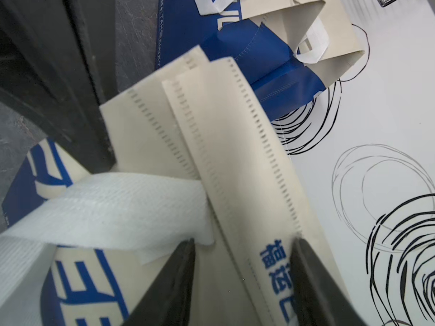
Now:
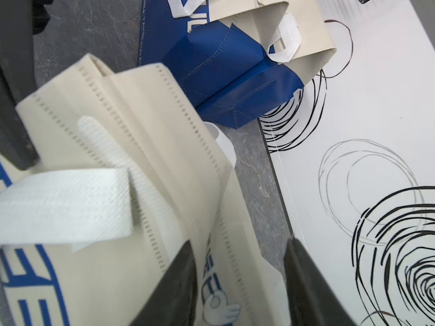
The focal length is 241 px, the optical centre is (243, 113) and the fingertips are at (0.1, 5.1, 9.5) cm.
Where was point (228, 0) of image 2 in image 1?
out of view
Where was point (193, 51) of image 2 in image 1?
[221, 49]
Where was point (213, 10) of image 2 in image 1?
[245, 8]
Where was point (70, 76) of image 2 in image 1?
[175, 70]
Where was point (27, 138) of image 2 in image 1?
[107, 140]
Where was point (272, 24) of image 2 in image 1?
[304, 23]
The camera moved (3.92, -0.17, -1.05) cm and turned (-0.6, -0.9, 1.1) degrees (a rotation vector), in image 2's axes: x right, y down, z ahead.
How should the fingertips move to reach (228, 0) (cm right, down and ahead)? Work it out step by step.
Match in image 1: out of view, so can't triangulate
Estimated depth ≈ 27.5 cm
Right of the camera ≈ -1.7 cm
Down from the camera ≈ -12.0 cm
Offset = (right, down, depth) - fingertips = (-1.7, -12.0, 27.5) - (0.1, 5.1, 9.5) = (-1.8, -17.1, 18.0) cm
Between the fingers? no
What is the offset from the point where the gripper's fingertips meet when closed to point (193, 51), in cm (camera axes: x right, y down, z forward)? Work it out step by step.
Match in image 1: (221, 49)
Lens distortion: small
With the camera's turn undone = (221, 49) rotated by (0.6, 0.9, -1.1) degrees = (224, 47)
Shift in x = 224 - 193 = 31 px
Pixels from centre = 224 - 243 = -19 px
Depth = (focal length × move right - pixels from centre × move ahead) / shift = (241 × 3.92 - (-19) × (-1.05)) / 31 = (944.72 - 19.95) / 31 = 924.77 / 31 = 29.8 cm
Right of the camera ≈ -6.1 cm
Down from the camera ≈ -7.2 cm
Offset = (right, down, depth) - fingertips = (-6.1, -7.2, 29.8) - (0.1, 5.1, 9.5) = (-6.2, -12.3, 20.3) cm
Between the fingers? no
